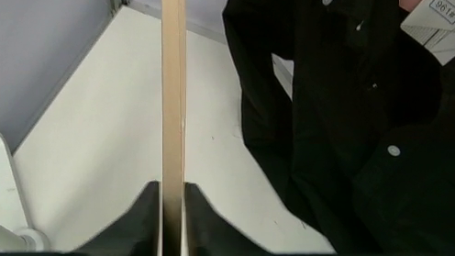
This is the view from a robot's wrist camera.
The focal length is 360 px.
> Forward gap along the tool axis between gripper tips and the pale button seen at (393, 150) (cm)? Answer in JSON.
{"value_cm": 14.6}
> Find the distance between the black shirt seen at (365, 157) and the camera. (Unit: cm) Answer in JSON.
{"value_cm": 39.7}
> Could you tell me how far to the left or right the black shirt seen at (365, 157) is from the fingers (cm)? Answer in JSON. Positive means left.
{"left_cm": -21.0}
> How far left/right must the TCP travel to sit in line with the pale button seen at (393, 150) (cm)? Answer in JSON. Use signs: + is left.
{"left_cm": -21.6}
